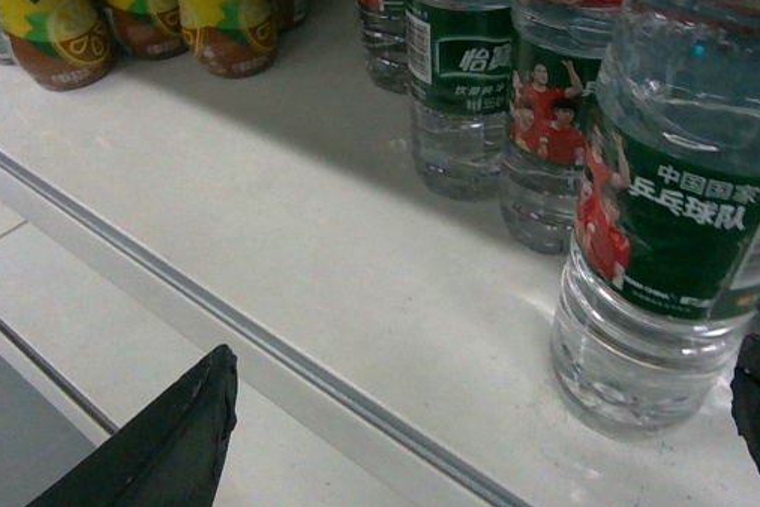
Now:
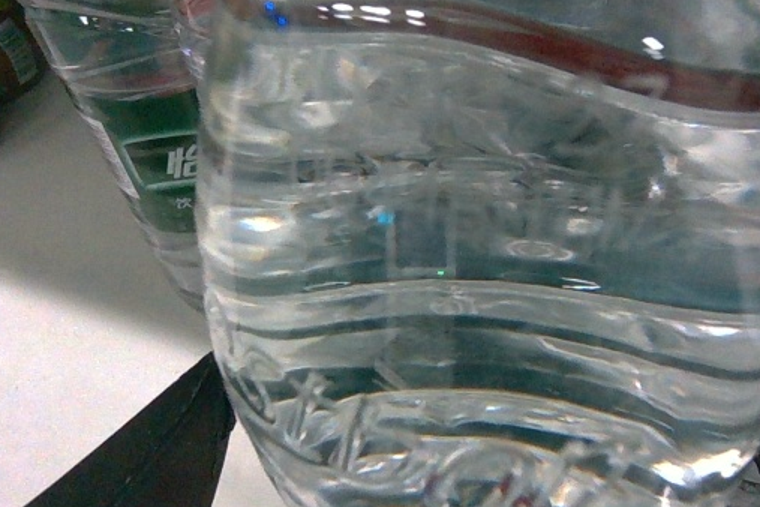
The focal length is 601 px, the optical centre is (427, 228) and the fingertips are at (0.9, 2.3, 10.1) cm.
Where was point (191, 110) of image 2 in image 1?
[492, 24]
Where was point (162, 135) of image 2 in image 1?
[467, 38]
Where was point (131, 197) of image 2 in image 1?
[424, 83]
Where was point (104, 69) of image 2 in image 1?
out of view
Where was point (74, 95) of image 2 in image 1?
[417, 6]
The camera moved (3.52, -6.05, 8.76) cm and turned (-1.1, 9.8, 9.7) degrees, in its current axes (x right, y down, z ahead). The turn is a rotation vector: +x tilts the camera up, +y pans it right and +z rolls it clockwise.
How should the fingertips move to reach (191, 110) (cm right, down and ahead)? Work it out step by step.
In image 1: (492, 24)
Lens distortion: small
With the camera's turn undone = (492, 24) rotated by (1.1, -9.8, -9.7) degrees = (353, 11)
Disparity in x = 353 − 191 = 162 px
Pixels from centre = 353 − 427 = -74 px
Depth = (focal length × move right − pixels from centre × move ahead) / disparity = (601 × 3.52 − (-74) × 8.76) / 162 = (2115.52 − (-648.24)) / 162 = 2763.76 / 162 = 17.1 cm
Right of the camera = (x − centre x) × depth / focal length = (191 − 427) × 17.1 / 601 = -6.7 cm
Down from the camera = (y − centre y) × depth / focal length = (110 − 228) × 17.1 / 601 = -3.4 cm
Offset = (right, down, depth) − fingertips = (-6.7, -3.4, 17.1) − (0.9, 2.3, 10.1) = (-7.6, -5.7, 7.0) cm
Between the fingers? no
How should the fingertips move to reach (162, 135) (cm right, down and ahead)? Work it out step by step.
In image 1: (467, 38)
Lens distortion: small
With the camera's turn undone = (467, 38) rotated by (1.1, -9.8, -9.7) degrees = (330, 28)
Disparity in x = 330 − 162 = 168 px
Pixels from centre = 330 − 427 = -97 px
Depth = (focal length × move right − pixels from centre × move ahead) / disparity = (601 × 3.52 − (-97) × 8.76) / 168 = (2115.52 − (-849.72)) / 168 = 2965.24 / 168 = 17.7 cm
Right of the camera = (x − centre x) × depth / focal length = (162 − 427) × 17.7 / 601 = -7.8 cm
Down from the camera = (y − centre y) × depth / focal length = (135 − 228) × 17.7 / 601 = -2.7 cm
Offset = (right, down, depth) − fingertips = (-7.8, -2.7, 17.7) − (0.9, 2.3, 10.1) = (-8.7, -5.0, 7.6) cm
Between the fingers? no
